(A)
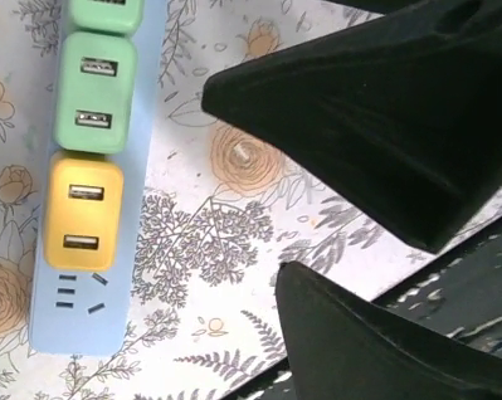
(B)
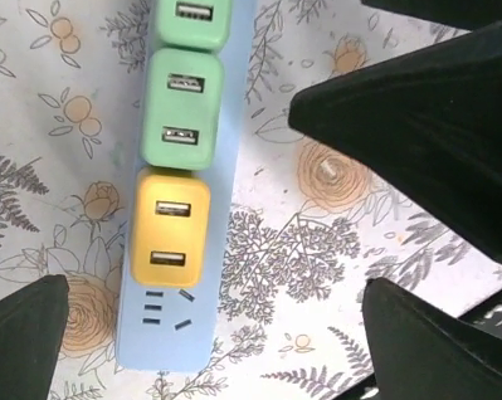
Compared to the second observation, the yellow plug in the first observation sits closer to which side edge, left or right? left
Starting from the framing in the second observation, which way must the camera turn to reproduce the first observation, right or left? right
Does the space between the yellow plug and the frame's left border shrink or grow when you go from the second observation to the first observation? shrink
